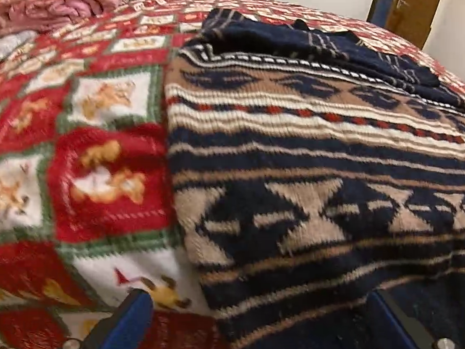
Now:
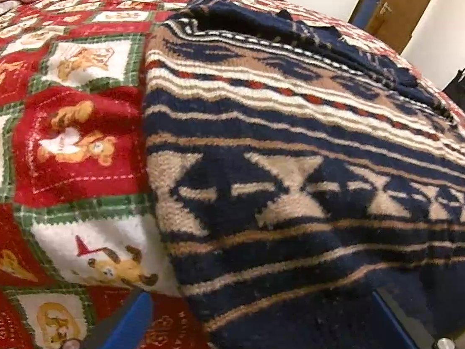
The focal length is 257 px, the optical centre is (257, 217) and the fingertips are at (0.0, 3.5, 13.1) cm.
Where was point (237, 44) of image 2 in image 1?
[254, 66]
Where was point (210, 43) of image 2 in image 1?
[227, 69]
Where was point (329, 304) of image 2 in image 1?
[349, 322]
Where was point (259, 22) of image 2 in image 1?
[274, 41]
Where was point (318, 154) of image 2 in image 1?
[338, 176]
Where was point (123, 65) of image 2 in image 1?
[144, 99]
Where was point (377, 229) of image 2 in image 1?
[399, 246]
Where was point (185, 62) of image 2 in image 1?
[203, 93]
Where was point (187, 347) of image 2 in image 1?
out of view
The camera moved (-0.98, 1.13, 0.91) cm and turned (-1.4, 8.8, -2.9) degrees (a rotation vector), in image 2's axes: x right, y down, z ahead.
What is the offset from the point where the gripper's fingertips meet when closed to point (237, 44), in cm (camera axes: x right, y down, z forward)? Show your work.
In image 1: (254, 66)
Lens distortion: too large to triangulate
Depth ≈ 19.8 cm
Right of the camera ≈ -1.8 cm
Down from the camera ≈ -16.0 cm
From the fingertips = (right, down, depth) − fingertips = (-1.8, -16.0, 19.8) − (0.0, 3.5, 13.1) = (-1.8, -19.5, 6.7) cm
Between the fingers? no
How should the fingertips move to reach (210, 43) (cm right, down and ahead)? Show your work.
In image 1: (227, 69)
Lens distortion: too large to triangulate
Depth ≈ 18.3 cm
Right of the camera ≈ -4.0 cm
Down from the camera ≈ -15.1 cm
From the fingertips = (right, down, depth) − fingertips = (-4.0, -15.1, 18.3) − (0.0, 3.5, 13.1) = (-4.0, -18.6, 5.2) cm
Between the fingers? no
